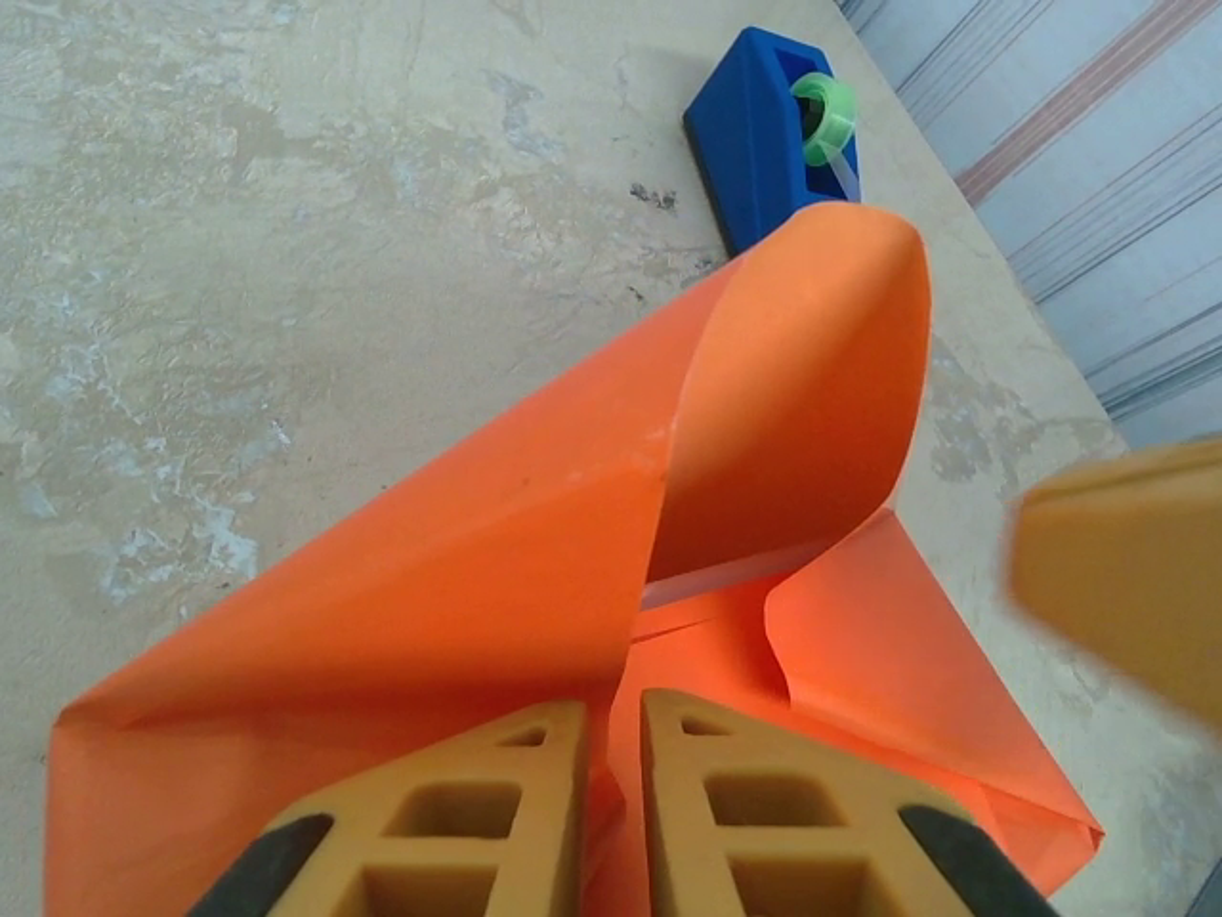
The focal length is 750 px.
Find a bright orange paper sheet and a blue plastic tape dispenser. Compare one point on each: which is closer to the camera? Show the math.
Bright orange paper sheet: at (440, 572), depth ≈ 8.4 cm
Blue plastic tape dispenser: at (776, 115), depth ≈ 38.2 cm
Depths: 8.4 < 38.2
Answer: bright orange paper sheet
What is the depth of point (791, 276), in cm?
10.0
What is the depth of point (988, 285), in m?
0.54
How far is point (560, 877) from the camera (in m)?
0.06
